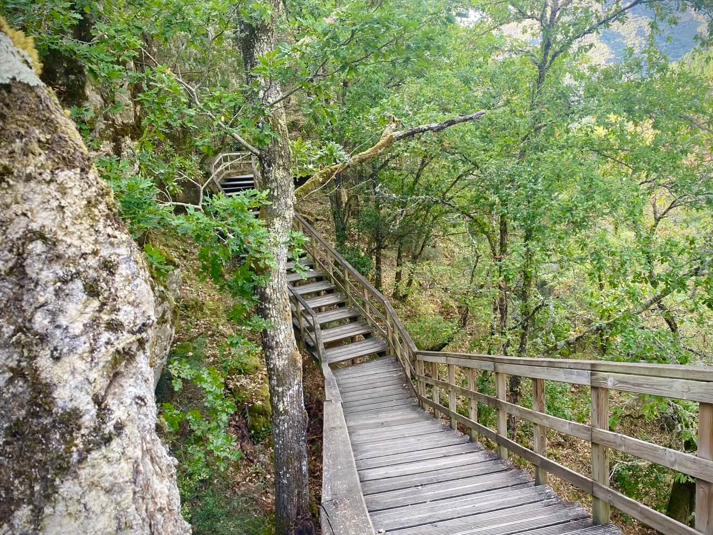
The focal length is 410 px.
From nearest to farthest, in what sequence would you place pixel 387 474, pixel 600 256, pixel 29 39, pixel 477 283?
pixel 29 39, pixel 387 474, pixel 600 256, pixel 477 283

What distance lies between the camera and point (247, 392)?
836cm

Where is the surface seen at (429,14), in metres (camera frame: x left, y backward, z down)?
(-1.15, -6.43, -3.94)

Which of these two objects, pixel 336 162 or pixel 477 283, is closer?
pixel 336 162

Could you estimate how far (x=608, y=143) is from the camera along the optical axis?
26.6 feet

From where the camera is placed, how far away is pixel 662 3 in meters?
7.73

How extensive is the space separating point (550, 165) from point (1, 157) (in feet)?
24.2

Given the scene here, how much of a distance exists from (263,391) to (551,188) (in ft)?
22.6

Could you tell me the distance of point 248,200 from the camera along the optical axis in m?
4.31

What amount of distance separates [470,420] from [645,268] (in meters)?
4.10

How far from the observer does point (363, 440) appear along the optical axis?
5.44m

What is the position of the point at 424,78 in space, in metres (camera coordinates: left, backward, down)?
(-1.59, -9.62, -4.41)

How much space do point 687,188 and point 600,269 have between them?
7.29ft

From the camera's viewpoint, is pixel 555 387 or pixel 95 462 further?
pixel 555 387

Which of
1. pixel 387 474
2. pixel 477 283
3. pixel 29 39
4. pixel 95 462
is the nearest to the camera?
pixel 95 462

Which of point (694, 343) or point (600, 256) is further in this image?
point (694, 343)

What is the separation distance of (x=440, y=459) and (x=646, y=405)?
10.2 feet

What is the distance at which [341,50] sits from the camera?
4.59 meters

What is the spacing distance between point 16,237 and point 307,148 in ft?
15.7

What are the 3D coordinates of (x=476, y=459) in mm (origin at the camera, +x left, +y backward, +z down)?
(-1256, -4201, 2013)

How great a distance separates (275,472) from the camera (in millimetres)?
6044

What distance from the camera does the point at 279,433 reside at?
5.98 metres

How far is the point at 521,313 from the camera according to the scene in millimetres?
8821
